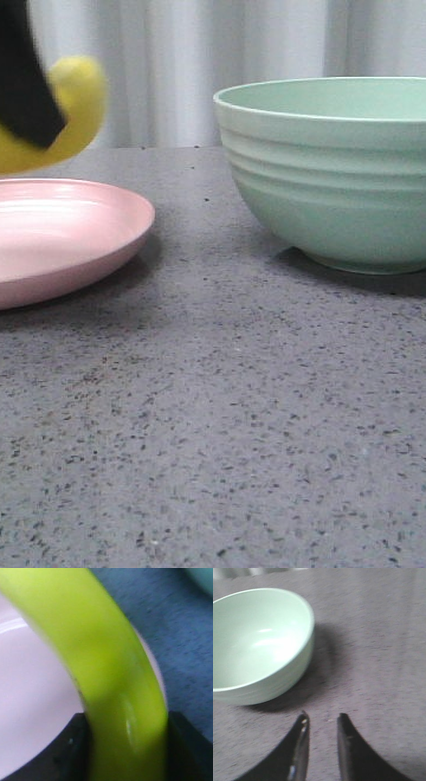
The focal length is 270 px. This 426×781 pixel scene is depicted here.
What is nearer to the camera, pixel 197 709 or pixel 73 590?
pixel 73 590

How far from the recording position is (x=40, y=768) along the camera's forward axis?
0.074m

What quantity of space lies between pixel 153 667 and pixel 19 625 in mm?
114

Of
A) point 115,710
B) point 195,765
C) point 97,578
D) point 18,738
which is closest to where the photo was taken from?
point 195,765

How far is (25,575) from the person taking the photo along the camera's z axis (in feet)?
0.321

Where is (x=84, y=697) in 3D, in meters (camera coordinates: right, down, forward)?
(-0.008, 0.008, 0.099)

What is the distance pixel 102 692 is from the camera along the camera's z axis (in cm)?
9.7

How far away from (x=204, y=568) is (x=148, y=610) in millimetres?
69

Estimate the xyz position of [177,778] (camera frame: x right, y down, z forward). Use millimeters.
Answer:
(17, 25, 65)

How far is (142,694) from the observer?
97 mm

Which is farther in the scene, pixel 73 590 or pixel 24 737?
pixel 24 737

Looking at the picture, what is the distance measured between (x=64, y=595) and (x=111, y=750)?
0.055 m

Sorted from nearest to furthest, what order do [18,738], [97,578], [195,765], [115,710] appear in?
[195,765], [115,710], [18,738], [97,578]

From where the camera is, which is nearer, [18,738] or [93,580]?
[93,580]

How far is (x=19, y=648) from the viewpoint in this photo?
223 millimetres

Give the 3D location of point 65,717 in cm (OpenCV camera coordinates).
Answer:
(-3.1, 3.3, 21.2)

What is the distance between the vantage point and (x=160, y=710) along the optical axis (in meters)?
0.101

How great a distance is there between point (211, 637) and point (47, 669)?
140 millimetres

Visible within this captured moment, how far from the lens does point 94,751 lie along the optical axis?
81 millimetres

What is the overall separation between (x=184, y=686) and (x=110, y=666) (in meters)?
0.139

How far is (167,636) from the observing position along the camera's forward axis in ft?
0.748

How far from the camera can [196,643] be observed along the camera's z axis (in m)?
0.227

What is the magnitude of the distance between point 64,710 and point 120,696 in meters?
0.125
